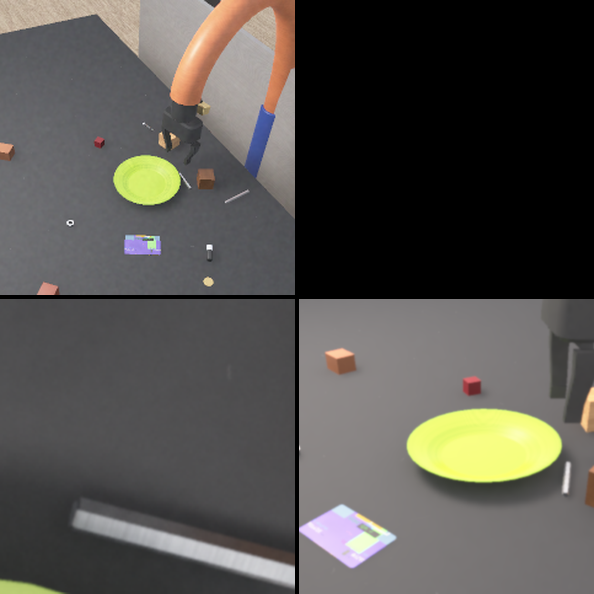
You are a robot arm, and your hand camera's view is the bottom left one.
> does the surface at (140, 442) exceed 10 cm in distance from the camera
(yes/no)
Yes
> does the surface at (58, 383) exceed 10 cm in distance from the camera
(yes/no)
Yes
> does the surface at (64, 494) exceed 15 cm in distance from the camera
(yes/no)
Yes
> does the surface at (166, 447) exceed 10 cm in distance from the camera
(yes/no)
Yes
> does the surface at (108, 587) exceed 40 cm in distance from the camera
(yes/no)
No
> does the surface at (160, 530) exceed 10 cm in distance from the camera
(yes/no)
Yes
